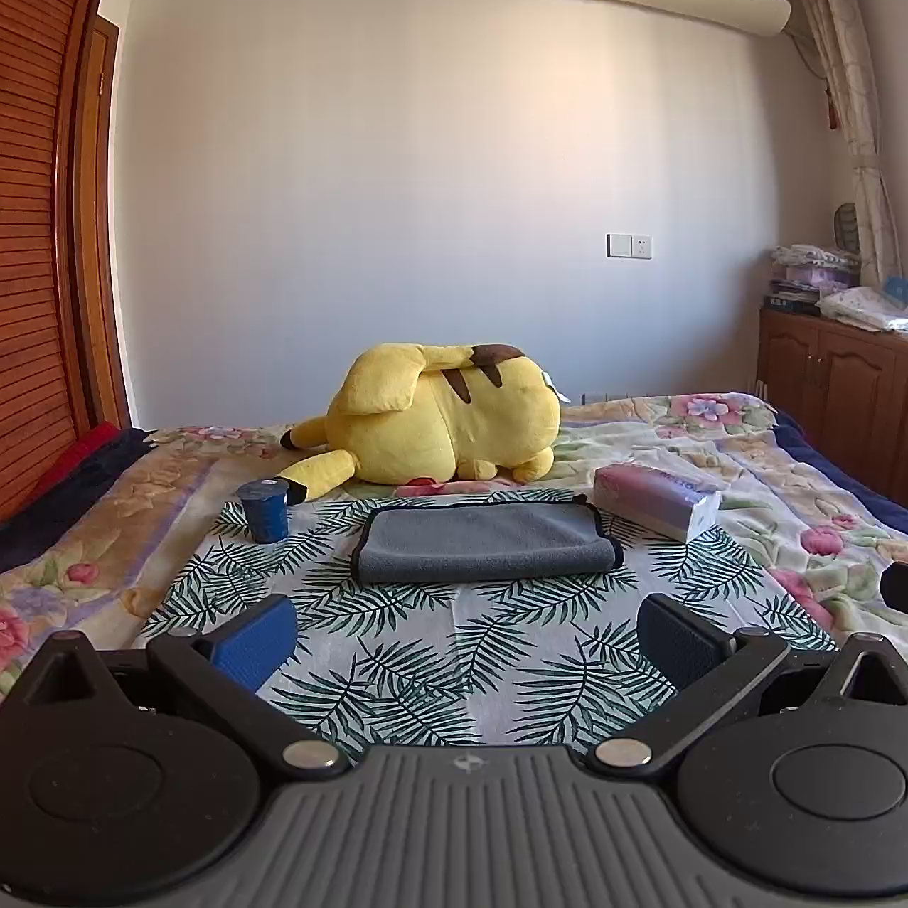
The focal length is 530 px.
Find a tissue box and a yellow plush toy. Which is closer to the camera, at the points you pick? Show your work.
Tissue box: pixel (680, 508), depth ~ 61.4 cm
Yellow plush toy: pixel (412, 412), depth ~ 82.0 cm
Depths: 61.4 < 82.0
Closer to the camera: tissue box
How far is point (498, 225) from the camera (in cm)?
169.3
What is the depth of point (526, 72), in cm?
148.2
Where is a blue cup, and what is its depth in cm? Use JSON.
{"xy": [262, 498], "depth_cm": 61.4}
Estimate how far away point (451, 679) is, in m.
0.42
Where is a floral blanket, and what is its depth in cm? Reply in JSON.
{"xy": [795, 543], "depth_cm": 64.7}
